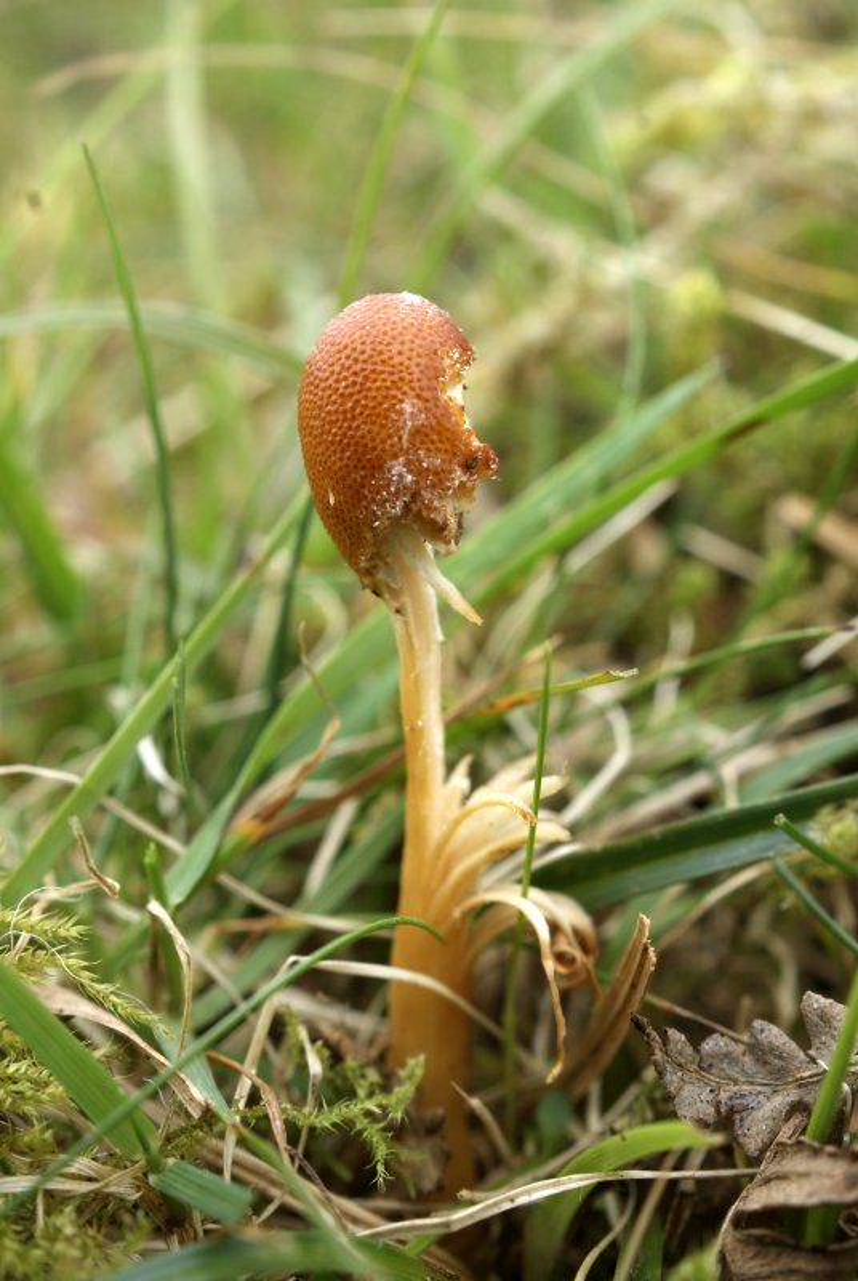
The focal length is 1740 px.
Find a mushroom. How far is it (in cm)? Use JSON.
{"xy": [394, 537], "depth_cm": 8.0}
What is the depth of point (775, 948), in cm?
9.6
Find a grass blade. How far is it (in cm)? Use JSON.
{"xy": [151, 412], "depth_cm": 9.7}
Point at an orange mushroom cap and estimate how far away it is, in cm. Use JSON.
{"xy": [388, 428], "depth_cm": 7.6}
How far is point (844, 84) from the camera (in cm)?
13.1
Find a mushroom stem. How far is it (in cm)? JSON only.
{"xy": [418, 871], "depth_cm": 8.7}
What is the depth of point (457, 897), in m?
0.087
